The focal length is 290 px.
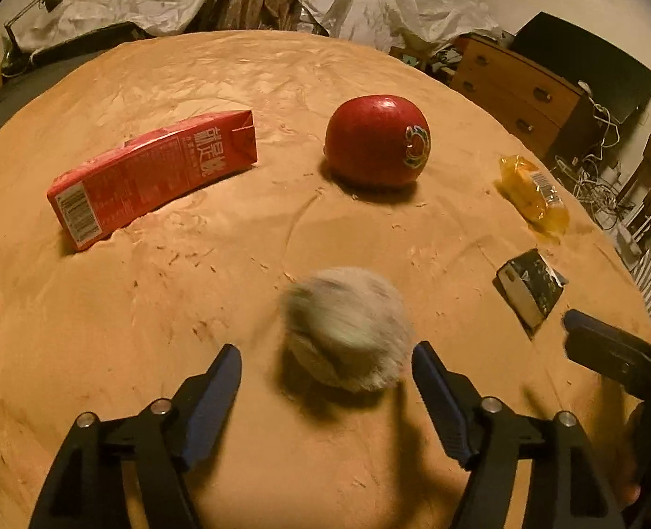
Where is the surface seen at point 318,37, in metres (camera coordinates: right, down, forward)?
(-0.026, -0.854, 0.820)

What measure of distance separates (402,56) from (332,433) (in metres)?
1.98

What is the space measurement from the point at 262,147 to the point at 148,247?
123 millimetres

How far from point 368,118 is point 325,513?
204mm

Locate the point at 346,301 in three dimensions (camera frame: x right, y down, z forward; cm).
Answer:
(0.7, 1.2, 9.1)

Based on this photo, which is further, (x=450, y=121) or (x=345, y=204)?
(x=450, y=121)

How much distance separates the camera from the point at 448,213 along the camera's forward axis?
205 millimetres

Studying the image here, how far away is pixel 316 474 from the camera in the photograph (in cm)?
8.6

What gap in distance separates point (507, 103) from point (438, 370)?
146.0 centimetres

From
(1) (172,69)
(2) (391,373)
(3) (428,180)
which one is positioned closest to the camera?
(2) (391,373)

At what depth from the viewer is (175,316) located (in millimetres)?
110

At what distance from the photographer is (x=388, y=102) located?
16.2 centimetres

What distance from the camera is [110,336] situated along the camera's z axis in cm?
9.5

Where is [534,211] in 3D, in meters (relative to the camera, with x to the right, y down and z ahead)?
(0.214, -0.057, 0.232)

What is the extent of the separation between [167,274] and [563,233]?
1.283 ft

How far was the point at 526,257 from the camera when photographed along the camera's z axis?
0.16 metres

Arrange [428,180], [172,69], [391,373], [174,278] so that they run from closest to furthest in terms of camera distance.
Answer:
[391,373], [174,278], [428,180], [172,69]

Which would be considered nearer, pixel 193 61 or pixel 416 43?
pixel 193 61

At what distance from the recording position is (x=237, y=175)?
17.3cm

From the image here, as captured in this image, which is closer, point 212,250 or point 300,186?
point 212,250

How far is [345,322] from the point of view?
0.288 ft

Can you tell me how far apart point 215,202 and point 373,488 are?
6.45 inches

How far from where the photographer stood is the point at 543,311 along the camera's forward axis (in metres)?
0.14
